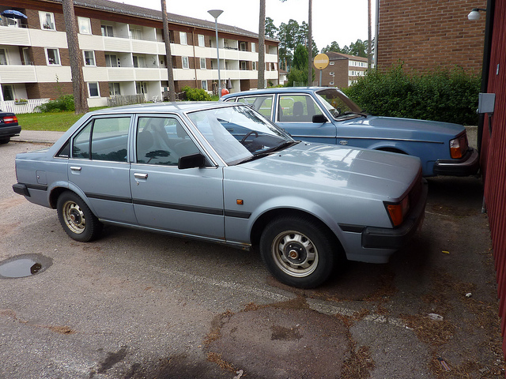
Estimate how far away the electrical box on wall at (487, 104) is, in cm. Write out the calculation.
Endpoints: (486, 93), (486, 113)
Actual size ~ 29.2 cm
Apparent size = 113 - 93 = 20 px
Focal length ~ 400 px
Distance from the camera = focal length * actual size / apparent size = 400 * 29.2 / 20 = 584.0 cm
